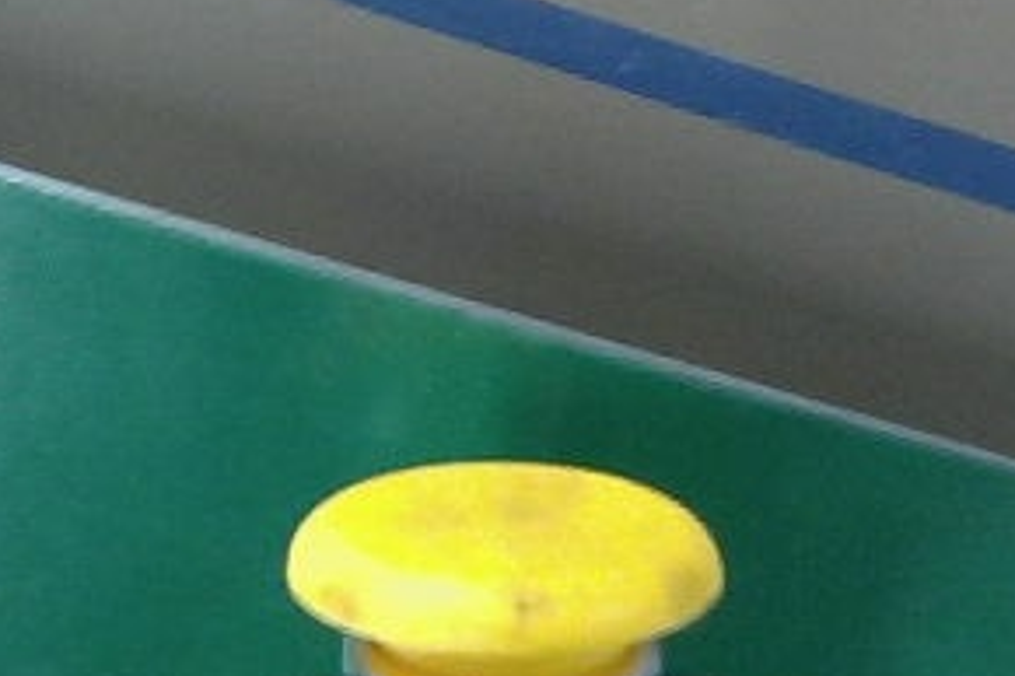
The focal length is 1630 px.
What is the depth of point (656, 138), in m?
0.265
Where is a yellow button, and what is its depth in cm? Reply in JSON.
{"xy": [491, 583], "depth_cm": 14.4}
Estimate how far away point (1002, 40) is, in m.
0.266
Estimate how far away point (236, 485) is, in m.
0.196
